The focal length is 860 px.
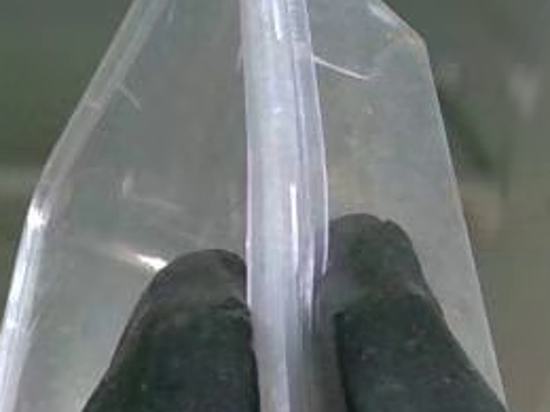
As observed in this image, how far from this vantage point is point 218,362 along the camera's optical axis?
0.067 metres

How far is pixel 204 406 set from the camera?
0.206ft

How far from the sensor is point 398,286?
77 mm

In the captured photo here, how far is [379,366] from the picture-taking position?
0.067 m

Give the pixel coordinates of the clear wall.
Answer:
(261, 62)

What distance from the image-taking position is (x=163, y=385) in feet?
0.213

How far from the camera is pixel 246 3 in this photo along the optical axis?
0.354ft

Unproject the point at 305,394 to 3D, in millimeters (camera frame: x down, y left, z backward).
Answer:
(16, -2, -74)

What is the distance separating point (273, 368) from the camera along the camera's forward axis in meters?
0.075

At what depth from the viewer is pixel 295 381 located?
7.4 cm

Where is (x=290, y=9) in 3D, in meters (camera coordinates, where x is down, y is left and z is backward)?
(-0.024, -0.002, -0.107)
